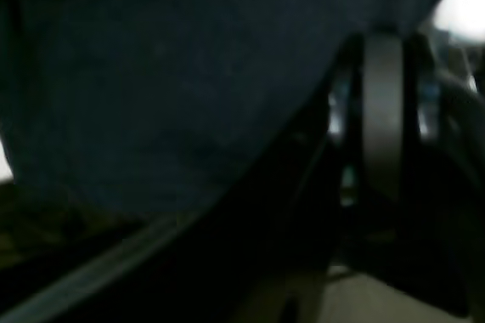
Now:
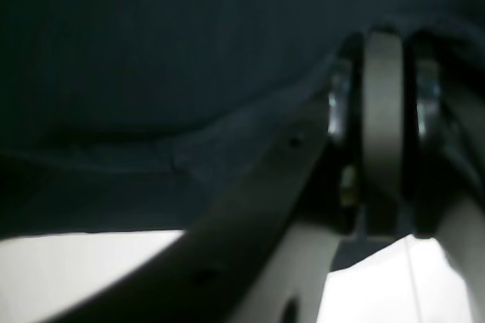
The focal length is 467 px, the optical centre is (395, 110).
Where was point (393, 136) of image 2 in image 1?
moved
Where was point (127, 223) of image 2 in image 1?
out of view
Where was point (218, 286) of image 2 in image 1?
on the gripper
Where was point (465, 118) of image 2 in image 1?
on the gripper
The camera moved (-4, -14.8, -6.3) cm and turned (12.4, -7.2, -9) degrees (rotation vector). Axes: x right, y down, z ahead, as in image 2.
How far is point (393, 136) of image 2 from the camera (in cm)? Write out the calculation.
Same point in image 1: it moved, so can't triangulate
Estimated depth ~ 9.2 cm
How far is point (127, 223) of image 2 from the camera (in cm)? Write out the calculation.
Same point in image 1: out of view, so can't triangulate
Estimated depth ~ 27.9 cm
